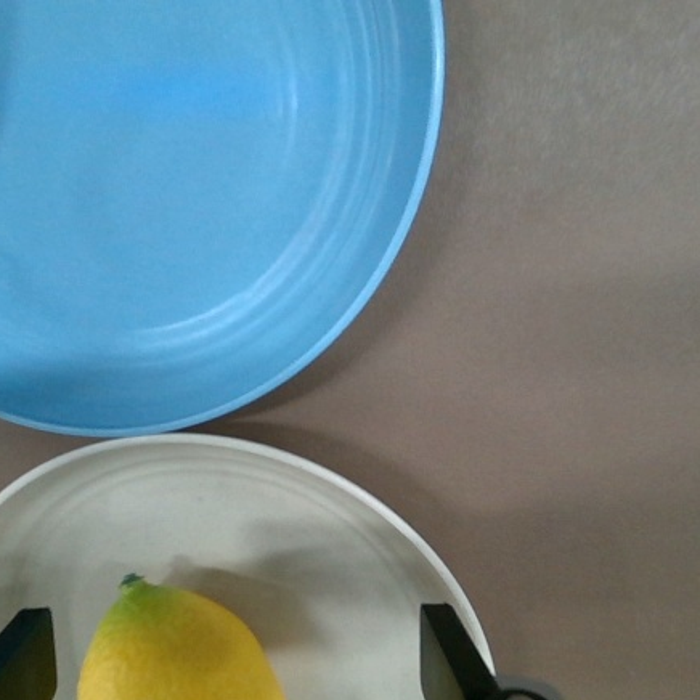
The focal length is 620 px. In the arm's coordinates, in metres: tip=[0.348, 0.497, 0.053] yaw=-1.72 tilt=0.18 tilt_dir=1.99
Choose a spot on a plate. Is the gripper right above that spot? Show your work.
Plate: at (317, 520)
Where the gripper would land: (263, 547)
Gap right in the picture: about 0.018 m
Gap up in the picture: about 0.010 m
Picture right, in the arm's axes = (cos(yaw), sin(yaw)) = (cos(-1.72), sin(-1.72)) = (-0.149, -0.989)
Picture up, in the arm's axes = (-sin(yaw), cos(yaw)) = (0.989, -0.149)
Move = gap right * picture right + gap up * picture up = 0.018 * (-0.149, -0.989) + 0.010 * (0.989, -0.149) = (0.007, -0.019) m
Target = tip + move = (0.348, 0.497) + (0.007, -0.019) = (0.355, 0.478) m
Length of the move = sqrt(0.007^2 + (-0.019)^2) = 0.02025 m
Lined up (within 0.02 m)? 0.02025 >= 0.02, so no
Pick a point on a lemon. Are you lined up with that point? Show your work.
Lemon: at (188, 683)
Where the gripper would land: (263, 547)
Gap right in the picture: about -0.014 m
Gap up in the picture: about -0.022 m
Picture right, in the arm's axes = (cos(yaw), sin(yaw)) = (cos(-1.72), sin(-1.72)) = (-0.149, -0.989)
Picture up, in the arm's axes = (-sin(yaw), cos(yaw)) = (0.989, -0.149)
Move = gap right * picture right + gap up * picture up = -0.014 * (-0.149, -0.989) + (-0.022) * (0.989, -0.149) = (-0.020, 0.017) m
Target = tip + move = (0.348, 0.497) + (-0.020, 0.017) = (0.328, 0.514) m
Length of the move = sqrt((-0.020)^2 + 0.017^2) = 0.026 m
Lined up (within 0.02 m)? 0.026 >= 0.02, so no
